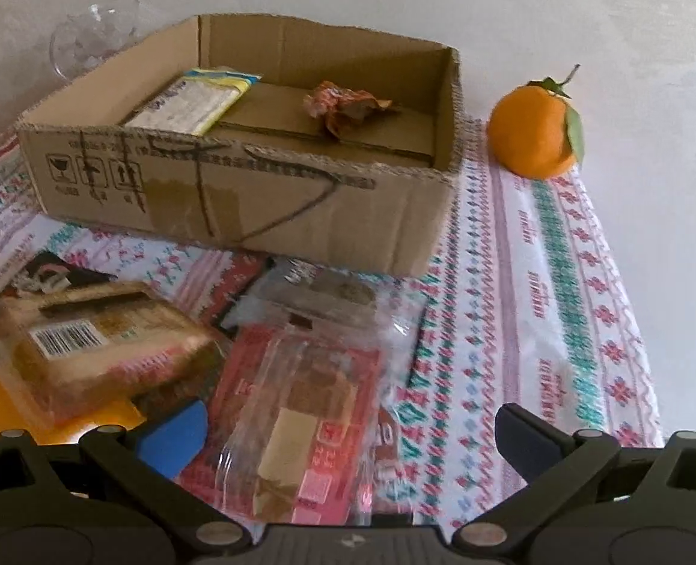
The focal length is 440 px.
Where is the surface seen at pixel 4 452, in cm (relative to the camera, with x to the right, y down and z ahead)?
(-7.0, 3.4, 6.6)

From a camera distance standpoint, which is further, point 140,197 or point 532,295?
point 532,295

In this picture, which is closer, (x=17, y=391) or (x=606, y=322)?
(x=17, y=391)

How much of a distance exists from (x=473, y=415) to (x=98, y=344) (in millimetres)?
157

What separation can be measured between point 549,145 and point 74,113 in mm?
356

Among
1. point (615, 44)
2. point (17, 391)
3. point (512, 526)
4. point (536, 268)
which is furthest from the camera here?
point (615, 44)

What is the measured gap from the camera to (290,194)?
20.3cm

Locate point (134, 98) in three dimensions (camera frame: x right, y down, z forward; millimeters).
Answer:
(-175, -153, 316)

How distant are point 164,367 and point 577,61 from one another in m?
0.430

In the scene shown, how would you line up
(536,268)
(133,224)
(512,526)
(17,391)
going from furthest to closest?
1. (536,268)
2. (133,224)
3. (17,391)
4. (512,526)

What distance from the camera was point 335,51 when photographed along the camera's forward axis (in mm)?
378

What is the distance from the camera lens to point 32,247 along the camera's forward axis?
8.91 inches

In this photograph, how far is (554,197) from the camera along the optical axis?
1.117 feet

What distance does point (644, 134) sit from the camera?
0.380m

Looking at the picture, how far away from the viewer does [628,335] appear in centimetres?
23.6

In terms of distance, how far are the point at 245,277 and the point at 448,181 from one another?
11.4 cm

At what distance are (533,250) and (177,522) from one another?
0.278 metres

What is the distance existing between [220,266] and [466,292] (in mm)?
136

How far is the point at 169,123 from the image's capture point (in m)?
0.290

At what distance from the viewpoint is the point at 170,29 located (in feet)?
1.078

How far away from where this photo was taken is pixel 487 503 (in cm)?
15.7

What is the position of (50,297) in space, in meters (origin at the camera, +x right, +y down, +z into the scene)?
(-0.121, 0.005, 0.153)

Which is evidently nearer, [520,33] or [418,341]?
[418,341]
